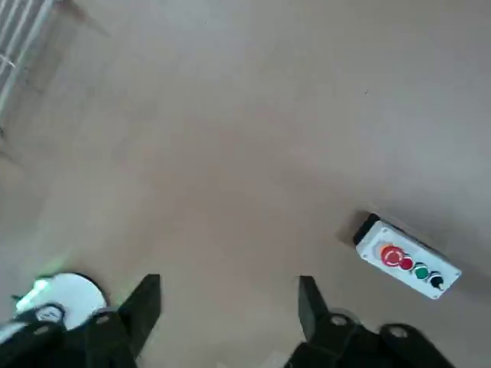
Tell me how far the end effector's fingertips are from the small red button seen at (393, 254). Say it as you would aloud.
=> forty-four centimetres
